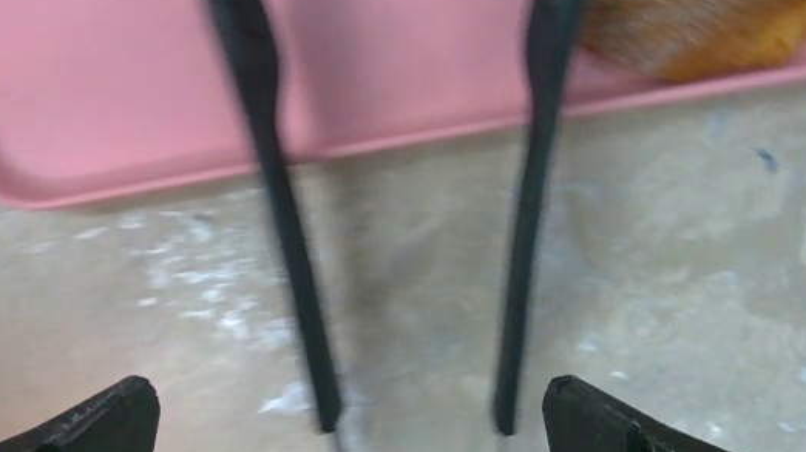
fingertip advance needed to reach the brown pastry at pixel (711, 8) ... 7.5 centimeters.
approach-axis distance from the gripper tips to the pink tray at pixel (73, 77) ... 9.9 centimeters.
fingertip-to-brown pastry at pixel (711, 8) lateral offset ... Right by 8.6 centimeters.
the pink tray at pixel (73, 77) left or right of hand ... Left.
